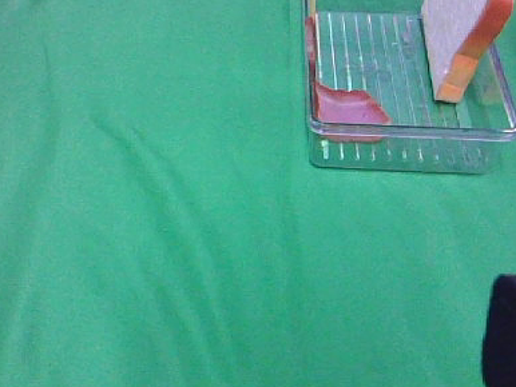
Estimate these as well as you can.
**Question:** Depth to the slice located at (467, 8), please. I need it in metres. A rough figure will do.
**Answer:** 0.46

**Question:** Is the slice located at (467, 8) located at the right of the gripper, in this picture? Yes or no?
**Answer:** yes

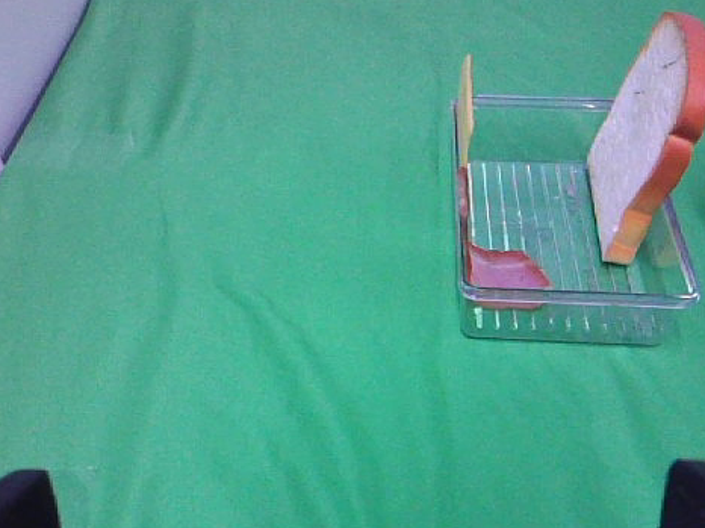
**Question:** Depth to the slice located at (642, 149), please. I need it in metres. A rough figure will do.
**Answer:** 0.46

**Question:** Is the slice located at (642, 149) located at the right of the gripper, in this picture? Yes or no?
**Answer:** yes

